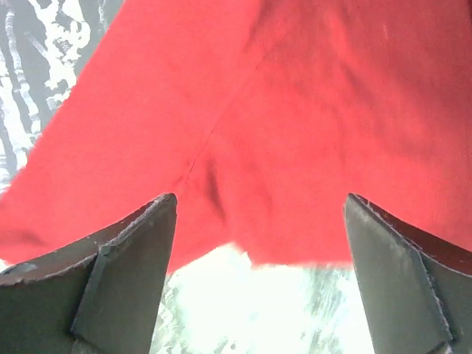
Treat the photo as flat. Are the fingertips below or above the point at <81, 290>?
above

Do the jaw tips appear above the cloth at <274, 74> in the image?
no

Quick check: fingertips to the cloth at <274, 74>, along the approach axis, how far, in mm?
99 millimetres

